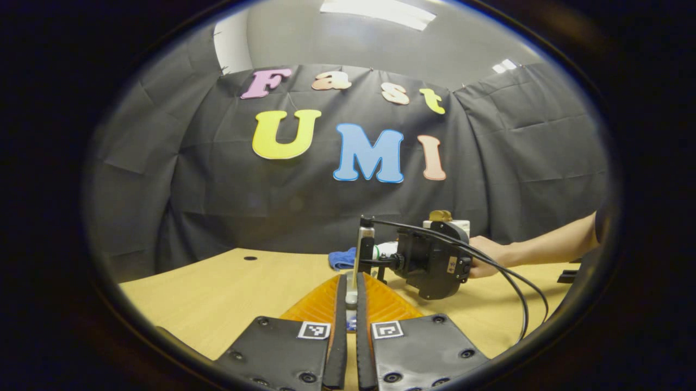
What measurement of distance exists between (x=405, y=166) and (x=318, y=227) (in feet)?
1.873

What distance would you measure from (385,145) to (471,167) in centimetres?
57.6

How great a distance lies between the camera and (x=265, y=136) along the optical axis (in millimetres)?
756

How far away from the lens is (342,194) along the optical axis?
0.822 m

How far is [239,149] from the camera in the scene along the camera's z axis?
72.4cm

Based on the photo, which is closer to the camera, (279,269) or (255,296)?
(255,296)

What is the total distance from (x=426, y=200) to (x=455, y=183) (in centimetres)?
26.1

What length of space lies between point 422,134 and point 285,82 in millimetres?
945

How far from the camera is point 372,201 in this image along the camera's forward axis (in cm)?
84.6

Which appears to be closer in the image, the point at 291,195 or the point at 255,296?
the point at 255,296

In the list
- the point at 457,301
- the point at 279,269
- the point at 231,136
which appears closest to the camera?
the point at 457,301

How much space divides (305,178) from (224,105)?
807mm

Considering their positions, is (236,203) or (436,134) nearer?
(236,203)

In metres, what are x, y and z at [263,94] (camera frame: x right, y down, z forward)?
(-0.530, -0.718, 0.768)

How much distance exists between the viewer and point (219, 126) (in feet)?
2.286

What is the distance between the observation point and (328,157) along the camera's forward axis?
0.815 metres

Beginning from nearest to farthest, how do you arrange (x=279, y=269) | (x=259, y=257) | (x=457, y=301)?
1. (x=457, y=301)
2. (x=279, y=269)
3. (x=259, y=257)

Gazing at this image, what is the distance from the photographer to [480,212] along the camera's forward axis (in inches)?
33.25

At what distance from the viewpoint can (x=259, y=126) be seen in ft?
2.461

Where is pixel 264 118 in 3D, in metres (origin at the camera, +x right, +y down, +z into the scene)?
(-0.470, -0.497, 0.758)

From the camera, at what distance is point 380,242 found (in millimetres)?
829

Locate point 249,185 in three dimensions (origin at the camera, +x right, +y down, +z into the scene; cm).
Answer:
(-48.8, -7.4, 73.5)

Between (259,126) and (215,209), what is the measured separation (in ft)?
1.770
